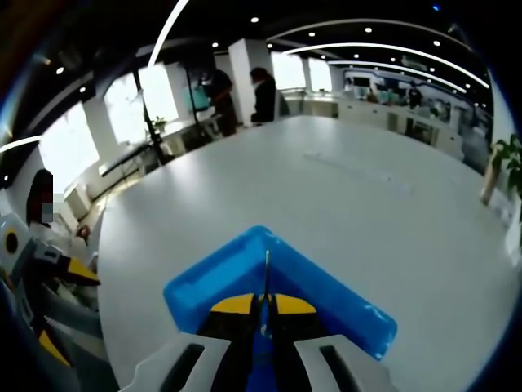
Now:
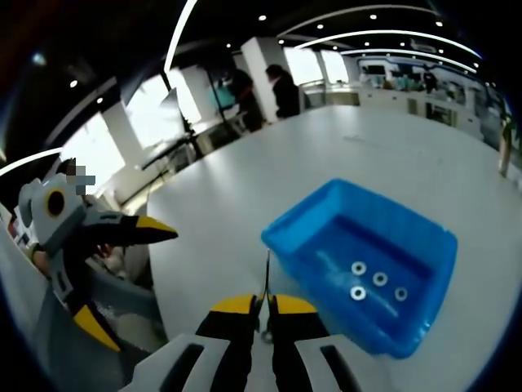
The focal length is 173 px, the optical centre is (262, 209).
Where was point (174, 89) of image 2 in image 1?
[142, 91]
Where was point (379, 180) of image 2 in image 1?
[329, 216]
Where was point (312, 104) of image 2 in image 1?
[290, 111]
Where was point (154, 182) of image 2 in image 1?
[126, 179]
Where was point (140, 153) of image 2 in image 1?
[115, 147]
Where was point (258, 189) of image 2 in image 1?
[195, 216]
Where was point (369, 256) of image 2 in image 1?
hidden
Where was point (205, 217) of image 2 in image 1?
[144, 242]
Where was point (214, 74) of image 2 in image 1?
[193, 74]
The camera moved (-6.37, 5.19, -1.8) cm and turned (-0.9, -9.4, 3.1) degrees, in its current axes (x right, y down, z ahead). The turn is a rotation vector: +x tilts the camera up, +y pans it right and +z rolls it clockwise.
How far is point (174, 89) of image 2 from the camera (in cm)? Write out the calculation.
In image 1: (142, 91)
Lens distortion: too large to triangulate
Depth by eye ≈ 53.9 cm
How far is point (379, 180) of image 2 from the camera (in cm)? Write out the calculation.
In image 1: (329, 216)
Lens distortion: too large to triangulate
Depth by eye ≈ 25.4 cm
